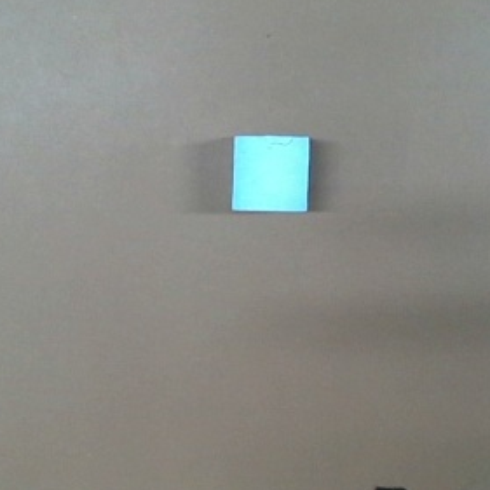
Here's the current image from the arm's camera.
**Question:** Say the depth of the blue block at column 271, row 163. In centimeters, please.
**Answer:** 53.6 centimeters

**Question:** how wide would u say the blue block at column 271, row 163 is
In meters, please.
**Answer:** 0.060 meters

